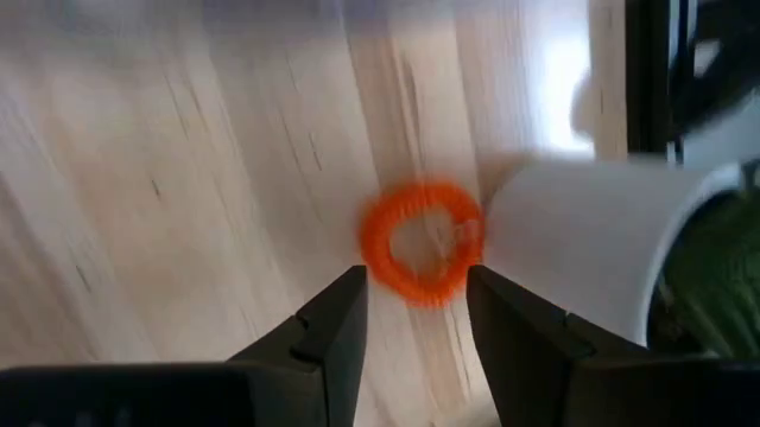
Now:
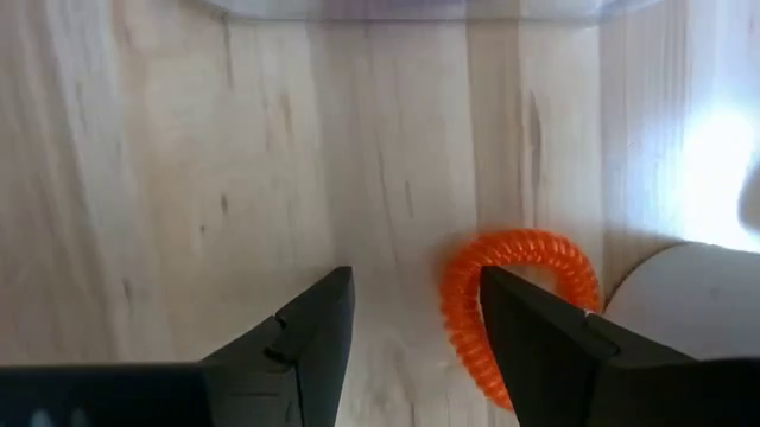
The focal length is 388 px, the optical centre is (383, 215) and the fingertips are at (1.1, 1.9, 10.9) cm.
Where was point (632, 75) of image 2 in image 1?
[481, 28]
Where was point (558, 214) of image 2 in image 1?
[438, 153]
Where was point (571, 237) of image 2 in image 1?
[452, 171]
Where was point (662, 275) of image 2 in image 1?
[531, 193]
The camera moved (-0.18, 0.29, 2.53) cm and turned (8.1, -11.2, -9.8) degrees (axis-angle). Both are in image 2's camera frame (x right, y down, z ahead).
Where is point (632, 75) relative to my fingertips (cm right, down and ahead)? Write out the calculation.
Match in image 1: (481, 28)
Lens distortion: small
Without the rotation = (481, 28) rotated by (-8.1, 11.2, 9.8) degrees = (586, 106)
Parallax in x = 586 - 632 = -46 px
Pixels from centre = 586 - 383 = 203 px
Depth = (focal length * move right - pixels from centre * move ahead) / parallax = (388 * (-0.18) - 203 * 2.53) / (-46) = (-69.84 - 513.59) / (-46) = -583.43 / (-46) = 12.7 cm
Right of the camera ~ 8.3 cm
Down from the camera ~ -4.6 cm
From the fingertips = (right, down, depth) - fingertips = (8.3, -4.6, 12.7) - (1.1, 1.9, 10.9) = (7.2, -6.5, 1.8) cm
Between the fingers? no
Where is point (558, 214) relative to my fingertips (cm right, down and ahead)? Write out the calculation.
Match in image 1: (438, 153)
Lens distortion: small
Without the rotation = (438, 153) rotated by (-8.1, 11.2, 9.8) degrees = (523, 224)
Parallax in x = 523 - 558 = -35 px
Pixels from centre = 523 - 383 = 140 px
Depth = (focal length * move right - pixels from centre * move ahead) / parallax = (388 * (-0.18) - 140 * 2.53) / (-35) = (-69.84 - 354.2) / (-35) = -424.04 / (-35) = 12.1 cm
Right of the camera = (x - centre x) * depth / focal length = (558 - 383) * 12.1 / 388 = 5.5 cm
Down from the camera = (y - centre y) * depth / focal length = (214 - 215) * 12.1 / 388 = 0.0 cm
From the fingertips = (right, down, depth) - fingertips = (5.5, 0.0, 12.1) - (1.1, 1.9, 10.9) = (4.4, -1.9, 1.2) cm
Between the fingers? no
